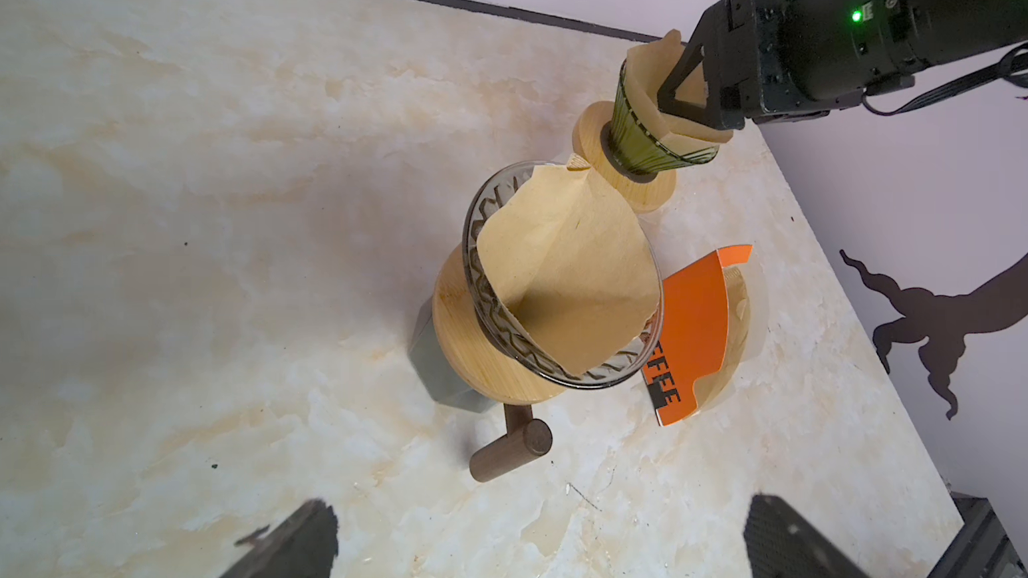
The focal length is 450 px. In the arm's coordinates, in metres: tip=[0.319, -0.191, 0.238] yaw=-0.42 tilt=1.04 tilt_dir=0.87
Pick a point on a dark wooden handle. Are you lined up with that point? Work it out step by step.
Dark wooden handle: at (512, 451)
Going straight down, the gripper lands at: (374, 538)
Gap right in the image: about 0.059 m
Gap up in the image: about 0.040 m
Image right, in the arm's axes = (cos(yaw), sin(yaw)) = (cos(-0.42), sin(-0.42)) = (0.913, -0.408)
Image up, in the arm's axes = (-sin(yaw), cos(yaw)) = (0.408, 0.913)
Move = gap right * image right + gap up * image up = 0.059 * (0.913, -0.408) + 0.040 * (0.408, 0.913) = (0.070, 0.012) m
Target = tip + move = (0.319, -0.191) + (0.070, 0.012) = (0.389, -0.179) m
Length of the move = sqrt(0.070^2 + 0.012^2) = 0.071 m
Lined up (within 0.02 m)? 0.071 >= 0.02, so no
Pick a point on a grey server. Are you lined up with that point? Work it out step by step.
Grey server: at (428, 365)
Going straight down, the gripper lands at: (374, 538)
Gap right in the image: about 0.020 m
Gap up in the image: about 0.104 m
Image right, in the arm's axes = (cos(yaw), sin(yaw)) = (cos(-0.42), sin(-0.42)) = (0.913, -0.408)
Image up, in the arm's axes = (-sin(yaw), cos(yaw)) = (0.408, 0.913)
Move = gap right * image right + gap up * image up = 0.020 * (0.913, -0.408) + 0.104 * (0.408, 0.913) = (0.061, 0.087) m
Target = tip + move = (0.319, -0.191) + (0.061, 0.087) = (0.380, -0.104) m
Length of the move = sqrt(0.061^2 + 0.087^2) = 0.106 m
Lined up (within 0.02 m)? 0.106 >= 0.02, so no
